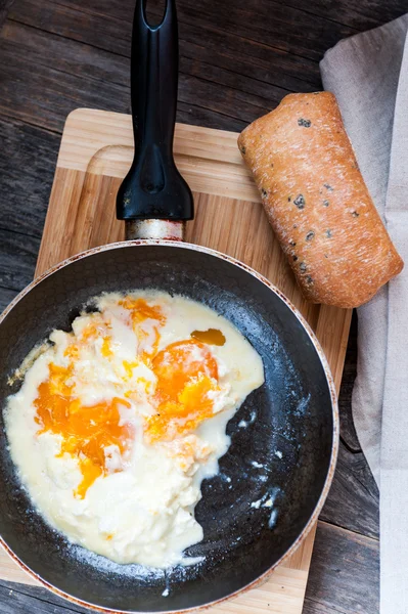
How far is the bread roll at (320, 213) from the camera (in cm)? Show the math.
Edges: (278, 103), (362, 305)
Physical span ≈ 13.9 cm
Span in the image = √((362 − 278)² + (305 − 103)²) = 219 px
Focal length ≈ 1300 px
Depth = focal length × physical span ÷ span in the image = 1300 × 13.9 ÷ 219 = 82.5 cm
